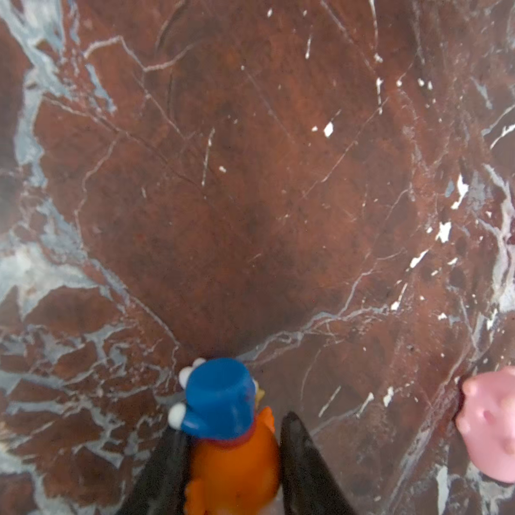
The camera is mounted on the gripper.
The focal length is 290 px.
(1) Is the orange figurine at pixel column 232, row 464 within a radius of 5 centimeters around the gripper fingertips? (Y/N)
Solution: Y
